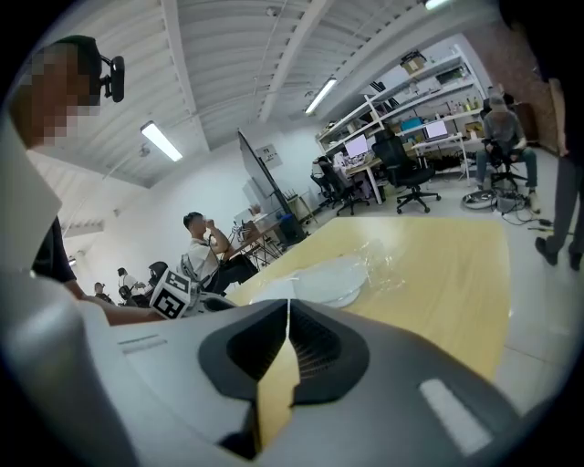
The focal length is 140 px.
the slipper at (319, 278) z distance from camera: 0.3 m
depth of the plastic bag at (383, 260): 0.3 m
distance camera to pixel (290, 144): 3.3 m
distance from camera to pixel (192, 255): 1.2 m
